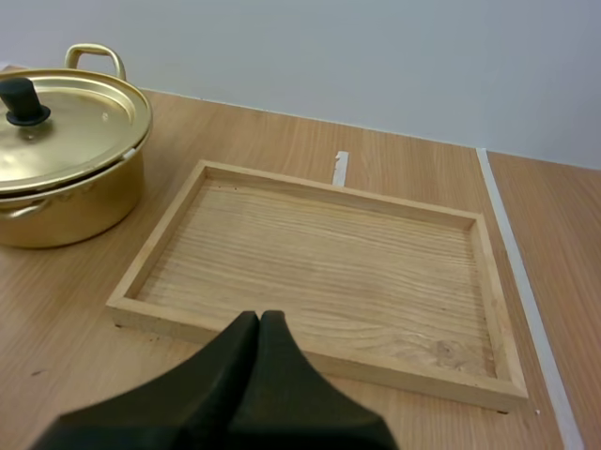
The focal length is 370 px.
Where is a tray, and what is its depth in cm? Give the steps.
Location: (385, 283)
Endpoints: (148, 239), (508, 316)
Size in the image = √((508 - 148)² + (316 - 239)²) = 368 px
True size ≈ 26.0 cm
Distance from the camera = focal length × true size / size in the image = 370 × 26.0 / 368 = 26.1 cm
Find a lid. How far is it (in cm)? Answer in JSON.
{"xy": [92, 116], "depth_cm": 28.4}
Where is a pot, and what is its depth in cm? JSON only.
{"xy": [76, 126], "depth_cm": 27.1}
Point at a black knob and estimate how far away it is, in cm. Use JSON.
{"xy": [17, 93], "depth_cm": 24.6}
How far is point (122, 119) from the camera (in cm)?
29.0
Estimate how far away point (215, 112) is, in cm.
43.8
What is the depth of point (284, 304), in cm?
25.6
